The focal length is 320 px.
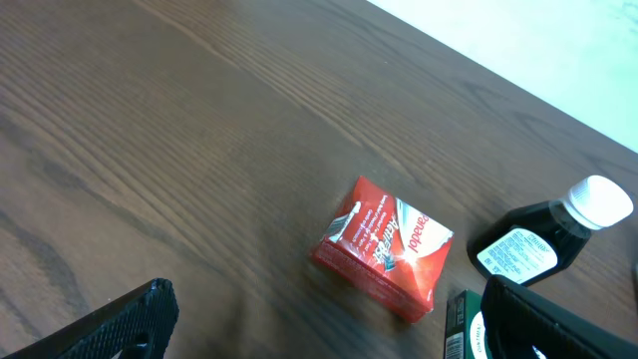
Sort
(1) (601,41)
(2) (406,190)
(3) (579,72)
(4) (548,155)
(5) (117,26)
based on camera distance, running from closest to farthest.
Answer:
(2) (406,190) → (5) (117,26) → (4) (548,155) → (1) (601,41) → (3) (579,72)

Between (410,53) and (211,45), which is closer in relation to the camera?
(211,45)

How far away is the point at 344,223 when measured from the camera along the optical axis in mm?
223

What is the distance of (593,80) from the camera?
0.48m

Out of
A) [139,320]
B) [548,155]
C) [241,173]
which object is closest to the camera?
[139,320]

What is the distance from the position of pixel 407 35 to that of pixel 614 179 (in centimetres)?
36.0

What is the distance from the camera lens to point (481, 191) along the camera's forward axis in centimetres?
33.6

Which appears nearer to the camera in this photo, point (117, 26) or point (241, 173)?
point (241, 173)

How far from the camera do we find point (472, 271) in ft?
0.88

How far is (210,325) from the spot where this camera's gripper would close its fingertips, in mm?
126

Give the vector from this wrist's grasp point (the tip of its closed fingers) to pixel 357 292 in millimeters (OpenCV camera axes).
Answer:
(27, 46, 133)

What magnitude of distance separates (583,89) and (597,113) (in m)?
0.05

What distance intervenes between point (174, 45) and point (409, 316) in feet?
1.12

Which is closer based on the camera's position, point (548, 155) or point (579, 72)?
point (548, 155)

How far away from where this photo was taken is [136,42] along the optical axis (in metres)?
0.33

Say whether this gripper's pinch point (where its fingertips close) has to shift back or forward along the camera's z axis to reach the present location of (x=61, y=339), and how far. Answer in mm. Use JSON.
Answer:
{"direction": "back", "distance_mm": 35}

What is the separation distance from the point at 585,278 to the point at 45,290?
1.385 ft

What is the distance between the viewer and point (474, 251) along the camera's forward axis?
0.895 feet

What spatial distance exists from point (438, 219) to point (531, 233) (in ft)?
0.26

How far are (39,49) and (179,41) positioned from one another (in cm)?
12.0

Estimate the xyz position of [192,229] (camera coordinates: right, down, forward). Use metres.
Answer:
(-0.088, 0.034, 0.223)

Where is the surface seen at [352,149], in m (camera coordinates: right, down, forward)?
(0.031, -0.031, 0.319)

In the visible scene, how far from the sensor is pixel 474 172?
0.35 metres

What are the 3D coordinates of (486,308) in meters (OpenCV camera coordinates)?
(0.048, 0.037, 0.093)

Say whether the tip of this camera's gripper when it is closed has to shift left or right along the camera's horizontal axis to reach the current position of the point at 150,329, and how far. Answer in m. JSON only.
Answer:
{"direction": "left", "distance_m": 0.043}

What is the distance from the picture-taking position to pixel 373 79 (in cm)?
41.2

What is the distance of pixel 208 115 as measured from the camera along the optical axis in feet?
0.96
